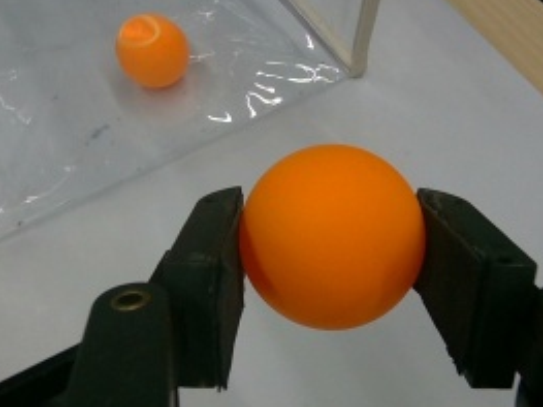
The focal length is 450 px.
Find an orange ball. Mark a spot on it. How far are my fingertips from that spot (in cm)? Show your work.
Where the fingertips would meet: pixel (327, 224), depth ≈ 11.2 cm
Orange ball: pixel (331, 228), depth ≈ 7.3 cm
Ahead = object depth - fingertip depth = 7.3 - 11.2 = -3.9 cm
Right of the fingertips ≈ -0.3 cm
Down from the fingertips ≈ -0.2 cm
Straight-line distance = sqrt(ahead^2 + right^2 + down^2) = sqrt((-3.9)^2 + (-0.3)^2 + (-0.2)^2) = 3.9 cm
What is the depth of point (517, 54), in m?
0.337
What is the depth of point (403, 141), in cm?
26.7
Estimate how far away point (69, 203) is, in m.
0.232
